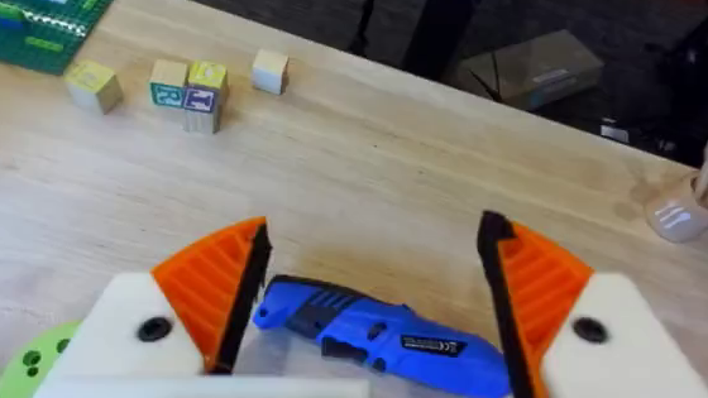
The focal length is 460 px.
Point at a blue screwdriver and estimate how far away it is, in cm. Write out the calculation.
Position in the image: (382, 337)
Endpoints: (377, 371), (398, 304)
Span in pixels = sqrt((398 - 377)^2 + (371 - 304)^2) = 70 px
Real span: about 5.0 cm
Depth = focal length * real span / span in pixels = 460 * 5.0 / 70 = 32.9 cm
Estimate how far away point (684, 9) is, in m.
2.436
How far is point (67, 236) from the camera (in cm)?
35.5
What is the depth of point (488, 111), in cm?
52.9
